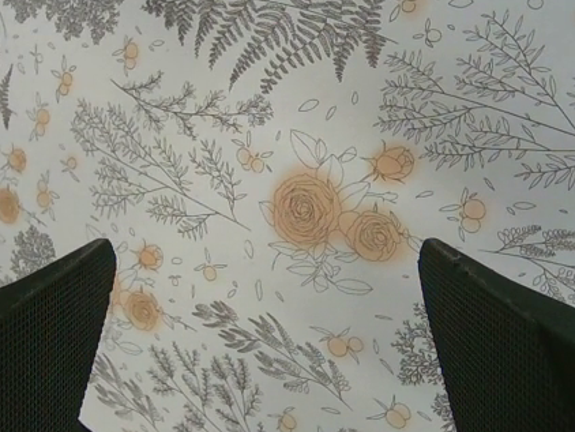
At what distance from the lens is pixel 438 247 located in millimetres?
141

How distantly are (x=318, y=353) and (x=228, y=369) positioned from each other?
2.52 inches

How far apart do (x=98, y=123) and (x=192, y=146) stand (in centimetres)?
7.9

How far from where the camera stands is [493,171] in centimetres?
25.3

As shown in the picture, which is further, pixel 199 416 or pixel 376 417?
pixel 199 416

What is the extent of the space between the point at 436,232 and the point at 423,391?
0.085 metres

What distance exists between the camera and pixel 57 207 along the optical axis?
1.258 feet

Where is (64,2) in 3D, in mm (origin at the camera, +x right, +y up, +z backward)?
(-153, 147, -352)

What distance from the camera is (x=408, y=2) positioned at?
0.257 m

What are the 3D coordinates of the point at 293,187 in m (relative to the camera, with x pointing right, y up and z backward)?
(0.003, 0.016, -0.299)

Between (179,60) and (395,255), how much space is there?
0.563 ft

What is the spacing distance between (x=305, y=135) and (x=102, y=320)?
177mm

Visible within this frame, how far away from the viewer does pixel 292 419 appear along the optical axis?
1.059 ft

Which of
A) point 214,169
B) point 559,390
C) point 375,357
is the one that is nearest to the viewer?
point 559,390

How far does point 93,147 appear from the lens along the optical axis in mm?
360

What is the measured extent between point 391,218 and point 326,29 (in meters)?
0.105

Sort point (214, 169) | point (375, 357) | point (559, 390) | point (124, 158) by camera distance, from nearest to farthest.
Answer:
point (559, 390), point (375, 357), point (214, 169), point (124, 158)

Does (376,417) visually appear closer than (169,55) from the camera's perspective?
Yes

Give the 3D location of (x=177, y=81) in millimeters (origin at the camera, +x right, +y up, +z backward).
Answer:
(-67, 83, -322)

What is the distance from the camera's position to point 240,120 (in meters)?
0.307

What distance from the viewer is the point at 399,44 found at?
0.262m

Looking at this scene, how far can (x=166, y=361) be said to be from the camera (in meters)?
0.359

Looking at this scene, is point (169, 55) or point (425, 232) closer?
point (425, 232)
